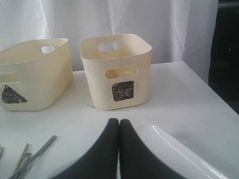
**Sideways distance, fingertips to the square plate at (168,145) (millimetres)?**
Right: 96 mm

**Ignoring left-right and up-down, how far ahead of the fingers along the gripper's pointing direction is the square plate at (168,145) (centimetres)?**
18.6 cm

